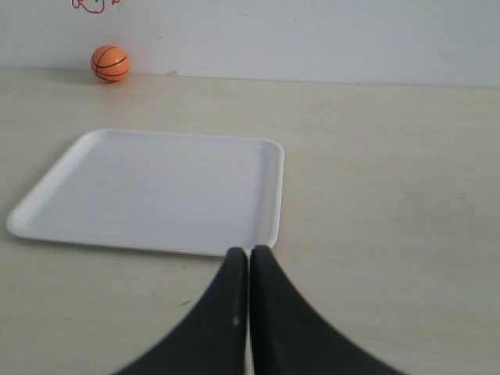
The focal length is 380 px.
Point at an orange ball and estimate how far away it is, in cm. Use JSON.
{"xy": [110, 60], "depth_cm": 63.1}
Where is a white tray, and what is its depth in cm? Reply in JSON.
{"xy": [144, 191], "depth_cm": 42.4}
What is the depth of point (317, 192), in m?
0.422
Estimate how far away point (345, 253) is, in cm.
35.1
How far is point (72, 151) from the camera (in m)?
0.476
